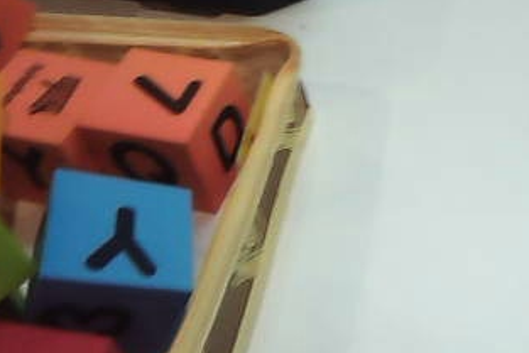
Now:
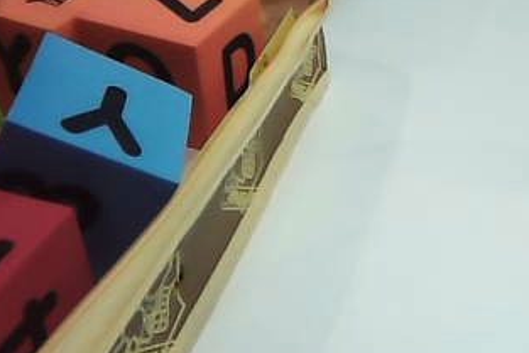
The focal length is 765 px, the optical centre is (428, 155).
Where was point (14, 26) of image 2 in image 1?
[25, 143]
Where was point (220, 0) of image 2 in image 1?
[200, 83]
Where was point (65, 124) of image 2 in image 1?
[89, 262]
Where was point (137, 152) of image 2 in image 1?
[153, 271]
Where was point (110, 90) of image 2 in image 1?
[120, 212]
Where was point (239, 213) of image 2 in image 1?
[249, 280]
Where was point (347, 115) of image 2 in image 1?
[332, 148]
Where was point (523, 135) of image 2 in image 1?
[493, 144]
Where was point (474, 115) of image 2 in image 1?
[447, 129]
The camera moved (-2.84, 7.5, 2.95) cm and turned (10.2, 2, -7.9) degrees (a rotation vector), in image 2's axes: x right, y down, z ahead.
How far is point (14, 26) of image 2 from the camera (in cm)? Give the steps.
Same point in image 1: (25, 143)
Lens distortion: small
Corrected for the turn = (25, 143) rotated by (-10.2, -2, 7.9) degrees = (-16, 222)
Parallax in y = 222 - 26 = 196 px
Pixels from centre = 222 - 155 = 67 px
Depth = (focal length * move down - pixels from centre * move ahead) / parallax = (765 * 7.5 - 67 * 2.95) / 196 = (5737.5 - 197.65) / 196 = 5539.85 / 196 = 28.3 cm
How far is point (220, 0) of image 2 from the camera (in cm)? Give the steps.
Same point in image 1: (200, 83)
Lens distortion: small
Corrected for the turn = (200, 83) rotated by (-10.2, -2, 7.9) degrees = (175, 186)
Parallax in y = 186 - 0 = 186 px
Pixels from centre = 186 - 155 = 31 px
Depth = (focal length * move down - pixels from centre * move ahead) / parallax = (765 * 7.5 - 31 * 2.95) / 186 = (5737.5 - 91.45) / 186 = 5646.05 / 186 = 30.4 cm
